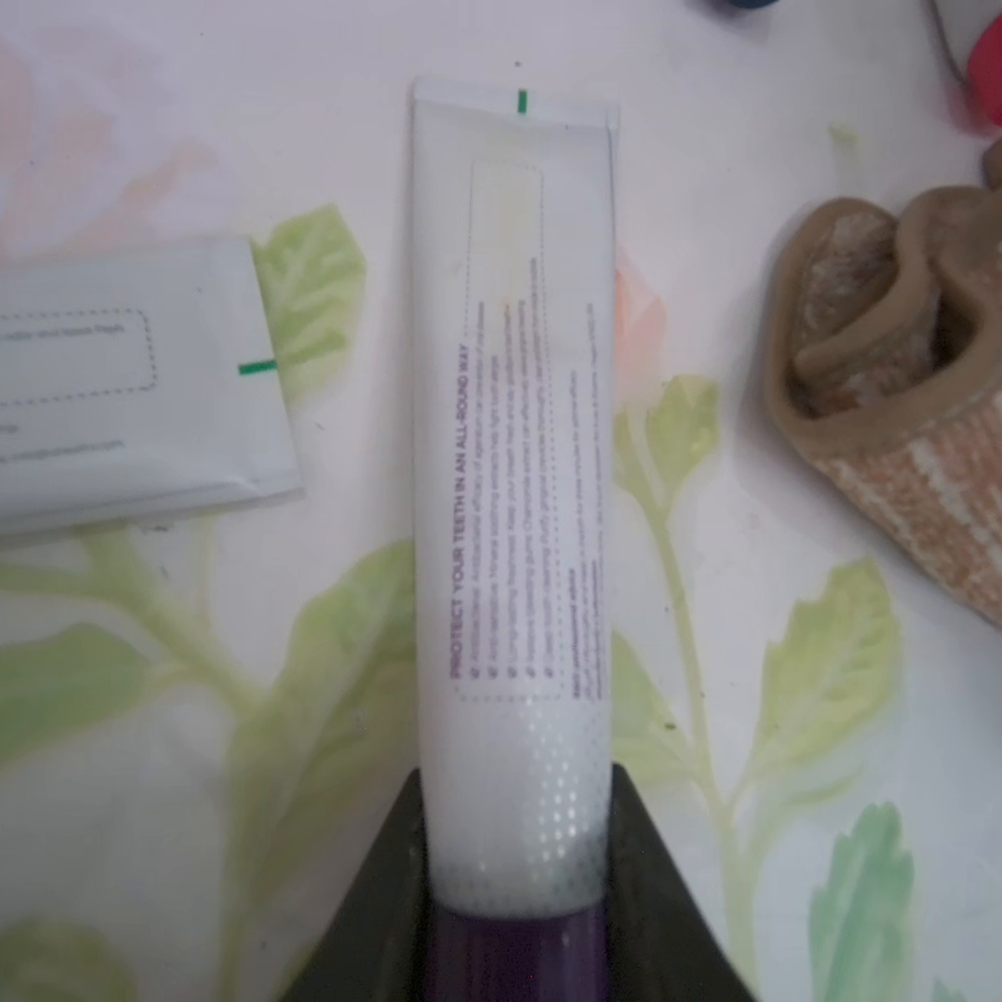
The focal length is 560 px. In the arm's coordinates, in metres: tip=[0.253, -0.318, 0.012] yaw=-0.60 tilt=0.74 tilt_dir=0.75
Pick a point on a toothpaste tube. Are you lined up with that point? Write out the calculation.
Toothpaste tube: pixel (513, 434)
Where the gripper would land if lowered straight down: (526, 805)
Gap right in the image ~ -0.003 m
Gap up in the image ~ 0.058 m
Image right, in the arm's axes = (cos(yaw), sin(yaw)) = (cos(-0.60), sin(-0.60)) = (0.825, -0.565)
Image up, in the arm's axes = (-sin(yaw), cos(yaw)) = (0.565, 0.825)
Move = gap right * image right + gap up * image up = -0.003 * (0.825, -0.565) + 0.058 * (0.565, 0.825) = (0.030, 0.050) m
Target = tip + move = (0.253, -0.318) + (0.030, 0.050) = (0.283, -0.268) m
Distance to move = sqrt(0.030**2 + 0.050**2) = 0.058 m
Lined up (within 0.02 m)? 0.058 >= 0.02, so no
